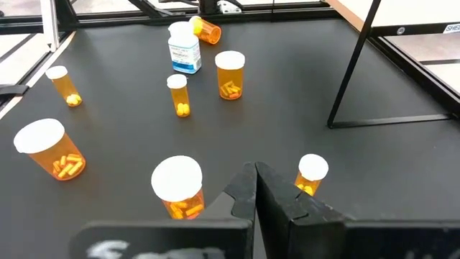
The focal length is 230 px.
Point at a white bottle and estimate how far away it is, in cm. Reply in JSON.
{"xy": [182, 42], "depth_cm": 40.4}
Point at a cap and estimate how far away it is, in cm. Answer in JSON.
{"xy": [176, 175], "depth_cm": 21.5}
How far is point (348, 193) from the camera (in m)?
0.27
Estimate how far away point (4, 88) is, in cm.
40.9
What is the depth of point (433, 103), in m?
0.38
